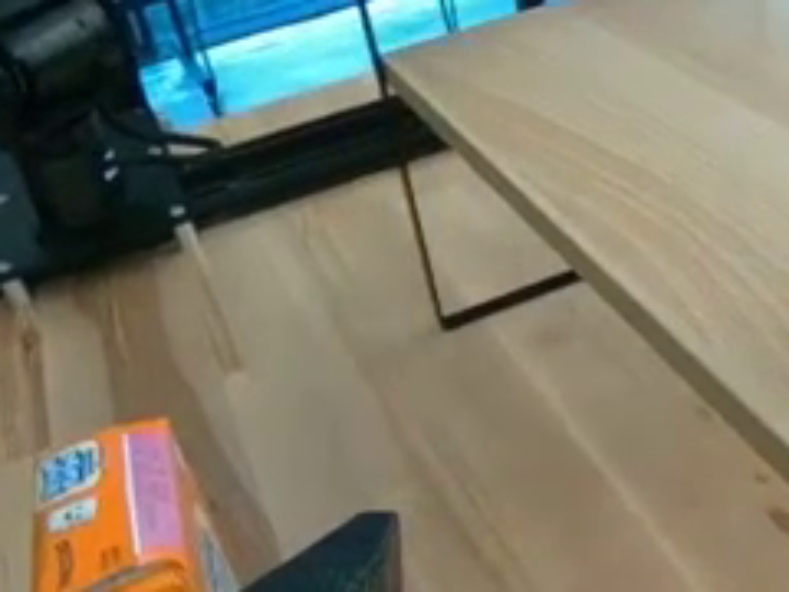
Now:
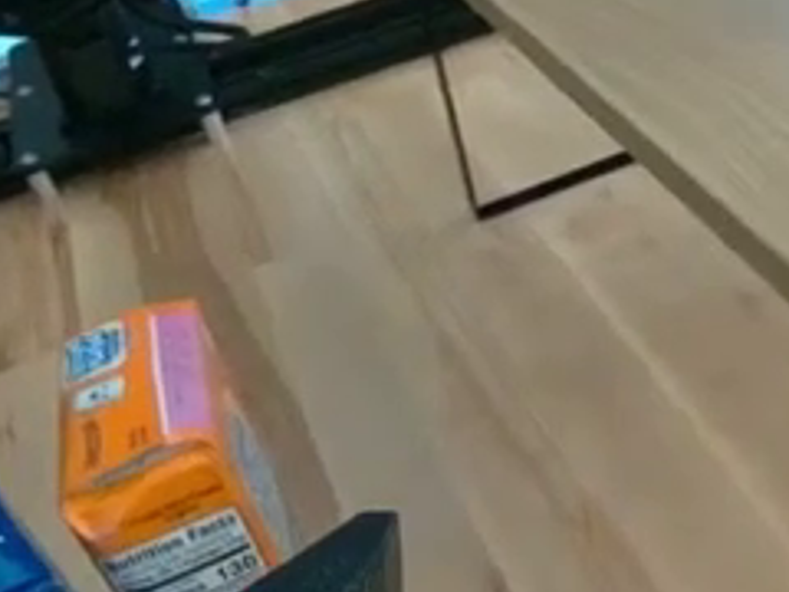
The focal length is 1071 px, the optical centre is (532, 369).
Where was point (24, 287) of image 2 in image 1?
out of view
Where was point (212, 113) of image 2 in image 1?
[184, 223]
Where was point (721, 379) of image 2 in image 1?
[678, 489]
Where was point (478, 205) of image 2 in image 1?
[443, 316]
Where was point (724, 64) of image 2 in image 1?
[674, 198]
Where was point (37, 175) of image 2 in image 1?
[11, 283]
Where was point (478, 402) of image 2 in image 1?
[442, 512]
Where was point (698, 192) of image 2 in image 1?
[649, 322]
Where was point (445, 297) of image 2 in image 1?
[411, 407]
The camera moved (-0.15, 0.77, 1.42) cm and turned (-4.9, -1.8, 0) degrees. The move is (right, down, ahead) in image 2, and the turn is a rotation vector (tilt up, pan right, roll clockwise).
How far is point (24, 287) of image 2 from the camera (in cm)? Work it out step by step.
Match in image 1: out of view, so can't triangulate
Depth ≈ 56.7 cm
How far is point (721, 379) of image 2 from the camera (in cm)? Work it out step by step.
Match in image 1: (678, 489)
Lens distortion: small
Corrected for the turn = (678, 489) rotated by (4.9, 1.8, 0) degrees = (711, 397)
Parallax in y = 397 - 379 = 18 px
Pixels from centre = 397 - 369 = 28 px
Depth = (focal length * move down - pixels from centre * move ahead) / parallax = (1071 * 0.77 - 28 * 1.42) / 18 = (824.67 - 39.76) / 18 = 784.91 / 18 = 43.6 cm
